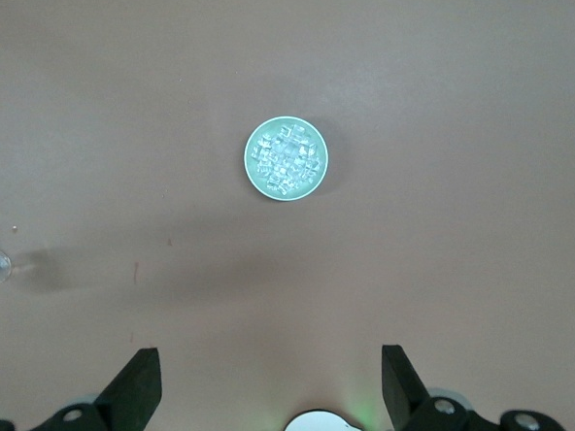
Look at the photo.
camera to the ice located at 287,158 distance pls
I need it in centimeters. Round it. Number only.
Answer:
63
Estimate the distance between the camera and point 198,377. I need it in centimeters. Round it. Number only.
Answer:
74
Ranking point 33,85 and point 223,400 by distance from the camera, which comes out farther?
Answer:
point 223,400
From the viewpoint of this shot, is point 360,107 under 40 centimetres away?
Answer:
no
In this picture, how far from the camera is point 236,151 in centimeters? Round it. Number only.
Answer:
65
How far from the camera would you say point 483,265 is in centimeters? Round it. Number only.
Answer:
68
So is point 490,218 further from the camera than 50 centimetres, would you say?
Answer:
yes
how far point 33,85 from the ice located at 287,158
I need it in centimeters. Round it. Number only.
Answer:
45
